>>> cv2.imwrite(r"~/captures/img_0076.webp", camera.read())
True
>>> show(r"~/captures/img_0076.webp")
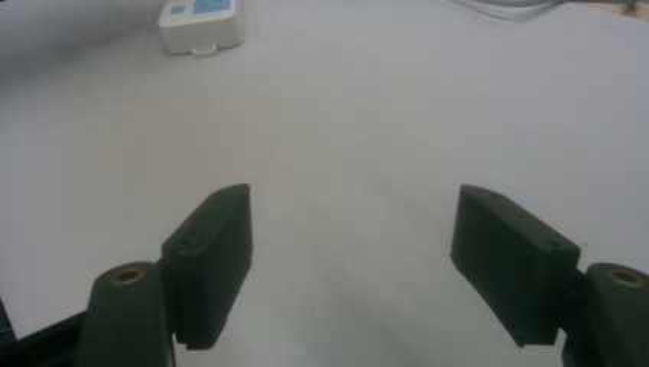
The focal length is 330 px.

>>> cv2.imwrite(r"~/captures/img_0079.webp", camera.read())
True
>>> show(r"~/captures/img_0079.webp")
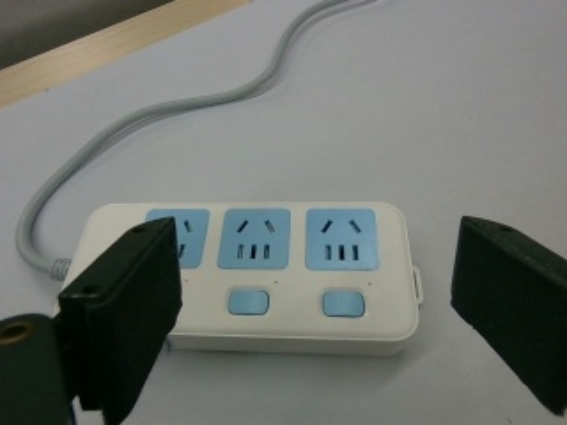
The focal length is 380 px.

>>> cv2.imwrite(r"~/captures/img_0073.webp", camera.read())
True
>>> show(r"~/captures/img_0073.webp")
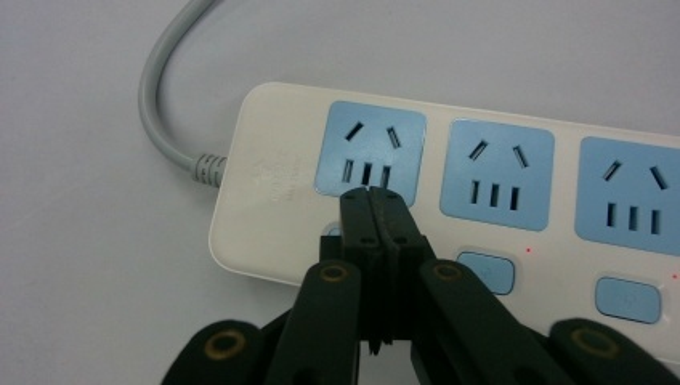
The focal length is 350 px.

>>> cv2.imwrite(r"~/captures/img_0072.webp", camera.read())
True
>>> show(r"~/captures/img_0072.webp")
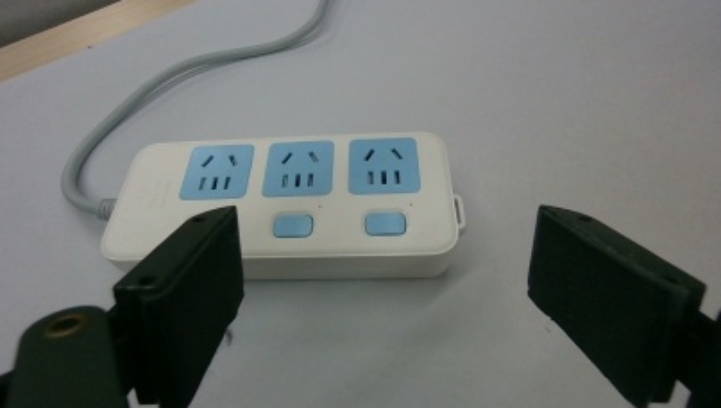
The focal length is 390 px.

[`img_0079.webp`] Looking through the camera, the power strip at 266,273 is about 17.9 centimetres away.
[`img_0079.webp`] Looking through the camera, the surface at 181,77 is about 31.4 centimetres away.
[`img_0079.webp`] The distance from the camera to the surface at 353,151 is 25.6 centimetres.
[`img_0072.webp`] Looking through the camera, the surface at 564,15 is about 30.4 centimetres away.
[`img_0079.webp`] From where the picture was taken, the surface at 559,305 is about 7.0 centimetres away.
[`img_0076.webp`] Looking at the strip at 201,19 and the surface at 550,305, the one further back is the strip at 201,19.
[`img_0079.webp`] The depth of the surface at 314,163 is 25.3 centimetres.
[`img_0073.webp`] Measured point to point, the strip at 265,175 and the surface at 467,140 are 7.0 centimetres apart.
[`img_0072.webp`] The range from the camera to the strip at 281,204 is 18.3 centimetres.
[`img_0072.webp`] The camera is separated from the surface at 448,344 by 17.4 centimetres.
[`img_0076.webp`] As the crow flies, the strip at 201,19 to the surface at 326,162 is 18.5 centimetres.
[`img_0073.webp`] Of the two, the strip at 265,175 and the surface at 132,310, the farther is the surface at 132,310.
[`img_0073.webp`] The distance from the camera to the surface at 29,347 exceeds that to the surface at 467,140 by 2.8 centimetres.
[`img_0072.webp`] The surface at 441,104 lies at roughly 25.5 centimetres from the camera.
